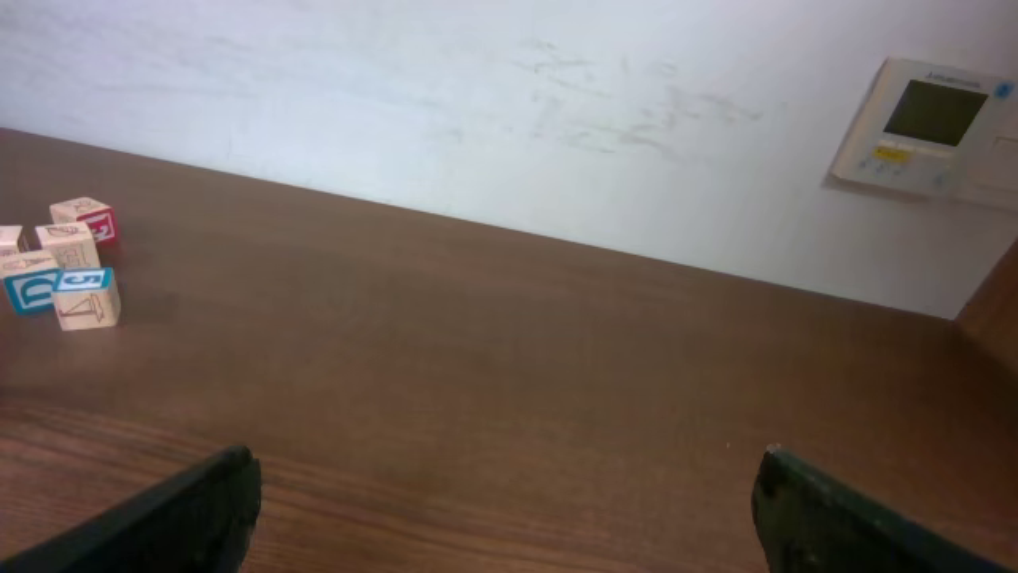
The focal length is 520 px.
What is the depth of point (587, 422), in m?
0.363
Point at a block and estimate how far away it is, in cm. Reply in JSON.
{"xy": [86, 296], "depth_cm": 33.9}
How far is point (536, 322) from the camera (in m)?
0.463
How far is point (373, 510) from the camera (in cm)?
27.4
